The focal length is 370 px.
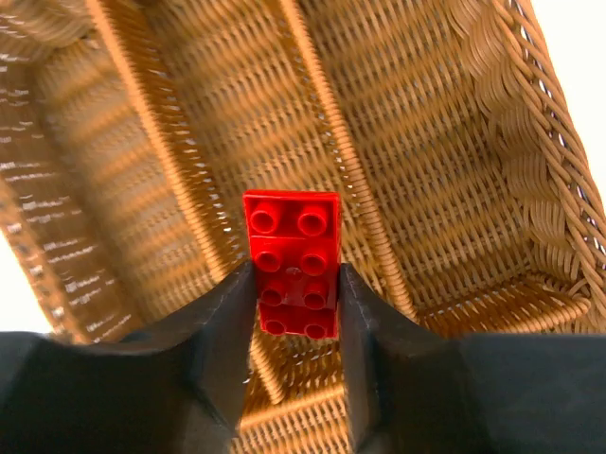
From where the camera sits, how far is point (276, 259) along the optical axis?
13.7 cm

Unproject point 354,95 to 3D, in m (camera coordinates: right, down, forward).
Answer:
(0.027, -0.080, 0.228)

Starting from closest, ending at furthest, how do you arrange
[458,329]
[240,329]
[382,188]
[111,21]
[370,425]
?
[370,425], [240,329], [111,21], [458,329], [382,188]

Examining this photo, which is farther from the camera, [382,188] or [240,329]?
[382,188]

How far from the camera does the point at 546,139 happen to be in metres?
0.182

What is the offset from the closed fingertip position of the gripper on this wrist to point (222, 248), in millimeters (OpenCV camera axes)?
(-44, -5, 59)

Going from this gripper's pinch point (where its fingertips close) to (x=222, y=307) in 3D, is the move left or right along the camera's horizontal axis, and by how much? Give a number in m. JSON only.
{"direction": "left", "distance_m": 0.018}

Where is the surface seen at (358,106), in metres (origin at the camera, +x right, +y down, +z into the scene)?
(0.030, -0.073, 0.229)

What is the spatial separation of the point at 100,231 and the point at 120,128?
70mm

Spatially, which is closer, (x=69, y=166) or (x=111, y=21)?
(x=111, y=21)

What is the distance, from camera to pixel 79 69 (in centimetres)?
23.3

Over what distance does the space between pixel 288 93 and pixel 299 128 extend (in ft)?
0.074

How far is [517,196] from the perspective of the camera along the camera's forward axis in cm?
22.4

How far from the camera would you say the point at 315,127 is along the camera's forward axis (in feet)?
0.759

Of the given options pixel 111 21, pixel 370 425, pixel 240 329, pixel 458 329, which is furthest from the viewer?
pixel 458 329

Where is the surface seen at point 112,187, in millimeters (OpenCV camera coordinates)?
(-131, -25, 243)

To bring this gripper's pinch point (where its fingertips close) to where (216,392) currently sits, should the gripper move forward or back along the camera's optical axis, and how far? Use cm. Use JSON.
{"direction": "back", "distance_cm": 5.4}

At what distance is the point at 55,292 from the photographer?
0.206m

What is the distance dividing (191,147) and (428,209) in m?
0.151

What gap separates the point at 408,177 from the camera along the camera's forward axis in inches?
9.24

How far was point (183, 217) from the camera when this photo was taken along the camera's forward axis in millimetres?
243

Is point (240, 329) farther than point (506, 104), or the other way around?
point (506, 104)

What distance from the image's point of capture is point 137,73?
19.1cm

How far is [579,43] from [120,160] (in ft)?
0.973

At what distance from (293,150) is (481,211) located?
12.4 cm

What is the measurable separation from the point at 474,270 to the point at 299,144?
139 millimetres

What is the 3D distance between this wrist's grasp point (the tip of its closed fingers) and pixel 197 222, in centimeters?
7.3
